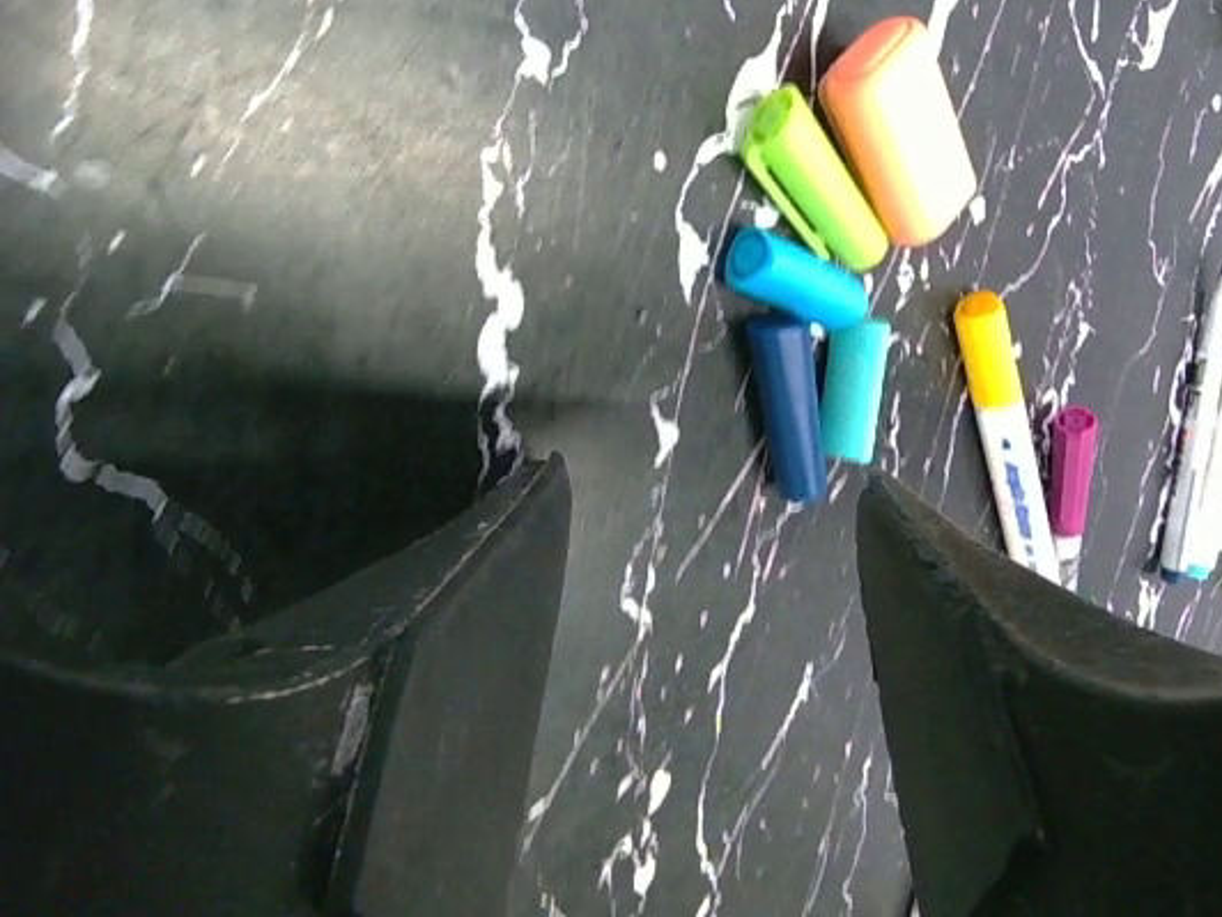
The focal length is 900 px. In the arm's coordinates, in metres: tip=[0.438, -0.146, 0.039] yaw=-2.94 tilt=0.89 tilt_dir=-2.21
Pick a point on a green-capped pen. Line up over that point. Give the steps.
Green-capped pen: pixel (789, 152)
Where the gripper would land: (626, 446)
Offset right in the image ≈ 0.029 m
Offset up in the image ≈ 0.051 m
Image right, in the arm's axes = (cos(yaw), sin(yaw)) = (cos(-2.94), sin(-2.94)) = (-0.980, -0.200)
Image up, in the arm's axes = (-sin(yaw), cos(yaw)) = (0.200, -0.980)
Move = offset right × image right + offset up × image up = 0.029 × (-0.980, -0.200) + 0.051 × (0.200, -0.980) = (-0.018, -0.056) m
New position = tip + move = (0.438, -0.146) + (-0.018, -0.056) = (0.420, -0.202) m
Length of the move = √((-0.018)² + (-0.056)²) = 0.059 m
Lined up before moving (within 0.02 m)? 0.059 ≥ 0.02, so no
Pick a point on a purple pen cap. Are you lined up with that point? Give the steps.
Purple pen cap: pixel (1073, 428)
Where the gripper would land: (626, 446)
Offset right in the image ≈ 0.158 m
Offset up in the image ≈ -0.036 m
Image right, in the arm's axes = (cos(yaw), sin(yaw)) = (cos(-2.94), sin(-2.94)) = (-0.980, -0.200)
Image up, in the arm's axes = (-sin(yaw), cos(yaw)) = (0.200, -0.980)
Move = offset right × image right + offset up × image up = 0.158 × (-0.980, -0.200) + (-0.036) × (0.200, -0.980) = (-0.162, 0.004) m
New position = tip + move = (0.438, -0.146) + (-0.162, 0.004) = (0.276, -0.142) m
Length of the move = √((-0.162)² + 0.004²) = 0.162 m
Lined up (within 0.02 m)? 0.162 ≥ 0.02, so no
